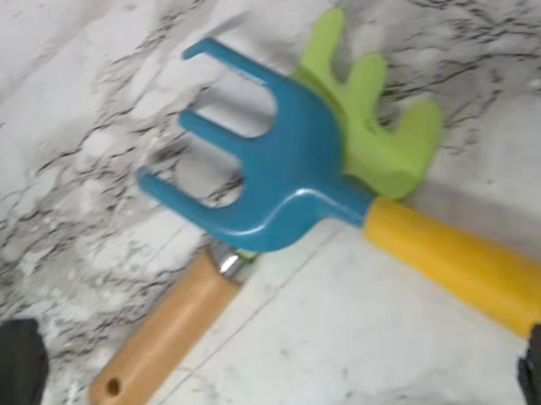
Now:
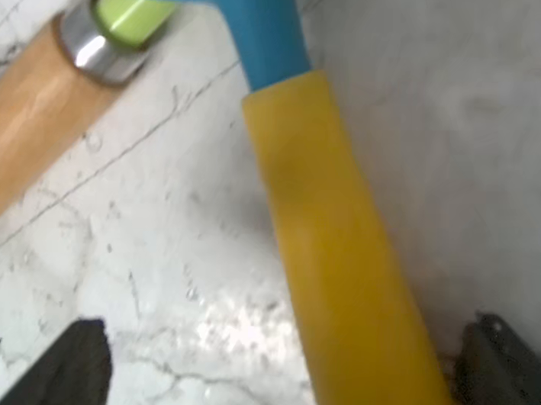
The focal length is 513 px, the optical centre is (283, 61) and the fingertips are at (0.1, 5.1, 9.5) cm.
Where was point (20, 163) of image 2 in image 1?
[183, 340]
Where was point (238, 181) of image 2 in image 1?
[311, 336]
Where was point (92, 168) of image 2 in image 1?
[216, 346]
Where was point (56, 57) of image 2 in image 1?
[210, 269]
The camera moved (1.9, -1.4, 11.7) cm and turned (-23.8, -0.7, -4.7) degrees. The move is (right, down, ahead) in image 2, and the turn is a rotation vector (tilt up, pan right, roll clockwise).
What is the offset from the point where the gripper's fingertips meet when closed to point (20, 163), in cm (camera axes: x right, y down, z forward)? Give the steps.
Match in image 1: (183, 340)
Lens distortion: small
Corrected for the turn = (183, 340) rotated by (23.8, 0.7, 4.7) degrees = (189, 96)
Parallax in x = 189 - 20 = 169 px
Pixels from centre = 189 - 283 = -94 px
Depth = (focal length · move right - pixels from centre · move ahead) / parallax = (513 · 1.9 - (-94) · 11.7) / 169 = (974.7 - (-1099.8)) / 169 = 2074.5 / 169 = 12.3 cm
Right of the camera = (x - centre x) · depth / focal length = (20 - 283) · 12.3 / 513 = -6.3 cm
Down from the camera = (y - centre y) · depth / focal length = (163 - 61) · 12.3 / 513 = 2.4 cm
From the fingertips = (right, down, depth) - fingertips = (-6.3, 2.4, 12.3) - (0.1, 5.1, 9.5) = (-6.4, -2.7, 2.8) cm
Between the fingers? no
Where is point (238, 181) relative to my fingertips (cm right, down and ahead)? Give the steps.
Match in image 1: (311, 336)
Lens distortion: small, but non-square pixels can throw off triangulation
Estimated depth ≈ 12.0 cm
Right of the camera ≈ -1.1 cm
Down from the camera ≈ 2.6 cm
From the fingertips = (right, down, depth) - fingertips = (-1.1, 2.6, 12.0) - (0.1, 5.1, 9.5) = (-1.2, -2.5, 2.5) cm
Between the fingers? no
